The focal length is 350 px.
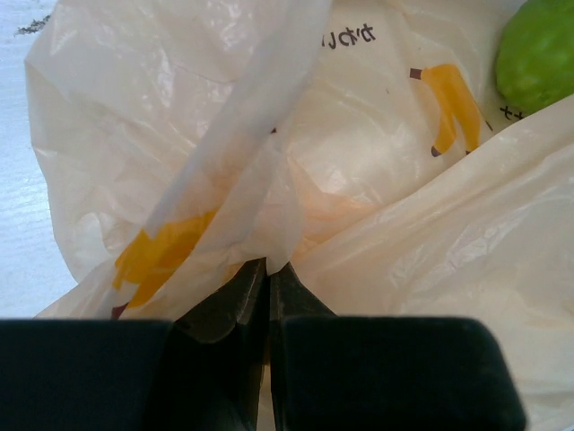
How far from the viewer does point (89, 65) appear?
0.168 m

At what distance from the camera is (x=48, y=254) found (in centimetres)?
15.1

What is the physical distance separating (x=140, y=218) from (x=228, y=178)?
4.6 centimetres

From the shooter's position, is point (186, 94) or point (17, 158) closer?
point (17, 158)

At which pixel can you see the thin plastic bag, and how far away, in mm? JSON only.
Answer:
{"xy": [377, 180], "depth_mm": 193}

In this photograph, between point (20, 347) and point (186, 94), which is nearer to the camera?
point (20, 347)

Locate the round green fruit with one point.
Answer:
[538,54]

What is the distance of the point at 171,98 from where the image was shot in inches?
7.02

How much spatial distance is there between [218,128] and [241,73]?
0.035 metres

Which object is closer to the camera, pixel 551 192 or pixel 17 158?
pixel 17 158

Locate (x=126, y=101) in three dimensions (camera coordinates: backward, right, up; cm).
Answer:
(-17.2, -7.7, 5.9)

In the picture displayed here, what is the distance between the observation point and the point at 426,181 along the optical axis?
19.9cm

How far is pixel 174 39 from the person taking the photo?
17.8cm

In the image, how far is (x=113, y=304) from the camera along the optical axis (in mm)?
147

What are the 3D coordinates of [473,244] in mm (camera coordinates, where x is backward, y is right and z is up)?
(-191, 104, -13)

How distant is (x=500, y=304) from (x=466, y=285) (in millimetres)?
25

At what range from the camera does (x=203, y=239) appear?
0.151 metres

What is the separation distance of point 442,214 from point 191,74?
6.00 inches

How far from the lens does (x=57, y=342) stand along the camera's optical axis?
33 mm
